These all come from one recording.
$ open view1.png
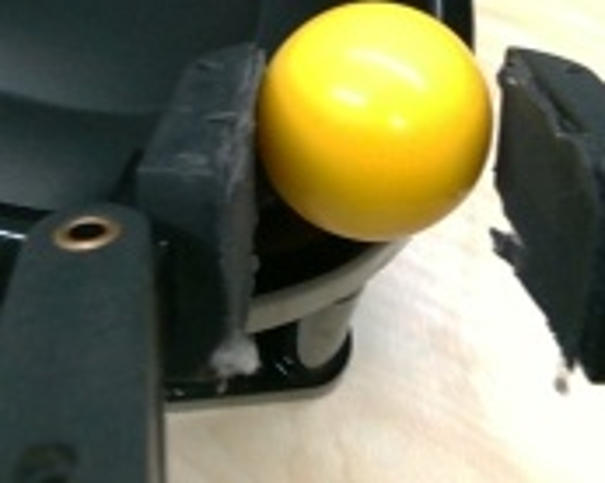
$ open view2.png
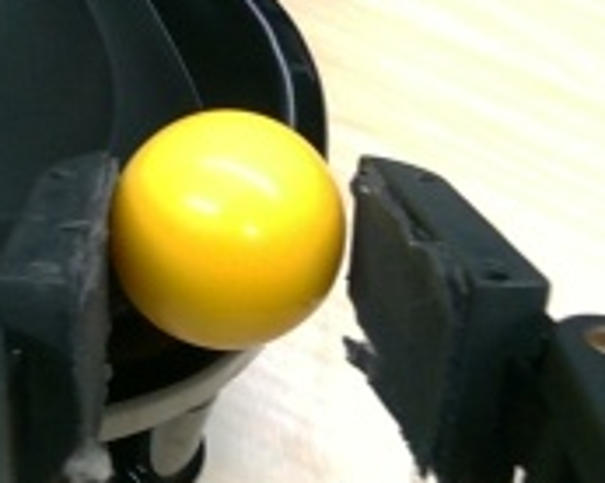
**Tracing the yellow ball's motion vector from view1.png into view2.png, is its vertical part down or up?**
down

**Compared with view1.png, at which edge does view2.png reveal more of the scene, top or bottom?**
top

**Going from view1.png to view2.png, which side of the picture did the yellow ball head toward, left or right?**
left

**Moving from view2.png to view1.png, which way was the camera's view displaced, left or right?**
left

